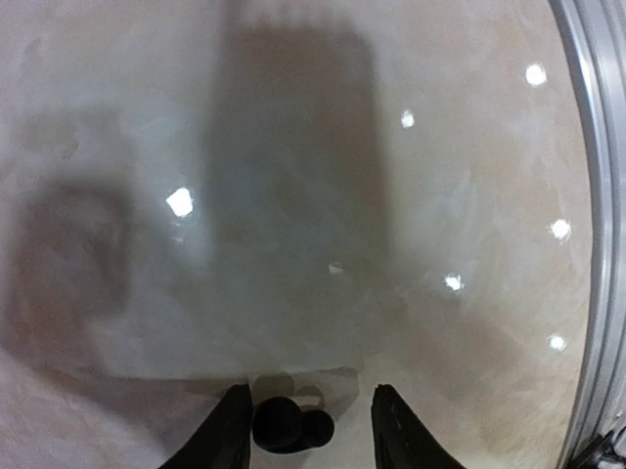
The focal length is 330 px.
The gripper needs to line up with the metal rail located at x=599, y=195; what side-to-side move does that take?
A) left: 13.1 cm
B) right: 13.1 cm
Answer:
B
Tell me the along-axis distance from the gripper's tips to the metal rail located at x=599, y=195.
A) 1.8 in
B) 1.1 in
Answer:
A
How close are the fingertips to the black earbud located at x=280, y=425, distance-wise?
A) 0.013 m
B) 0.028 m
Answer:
A
